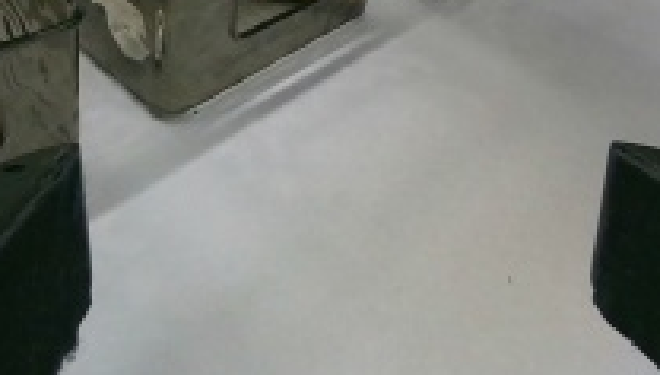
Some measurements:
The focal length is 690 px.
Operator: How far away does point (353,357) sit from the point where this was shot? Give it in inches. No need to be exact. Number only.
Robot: 10
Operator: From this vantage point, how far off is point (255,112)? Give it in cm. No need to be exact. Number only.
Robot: 31
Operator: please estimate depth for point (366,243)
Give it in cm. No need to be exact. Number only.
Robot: 28
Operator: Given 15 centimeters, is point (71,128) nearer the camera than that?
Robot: Nope
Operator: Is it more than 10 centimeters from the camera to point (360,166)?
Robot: Yep
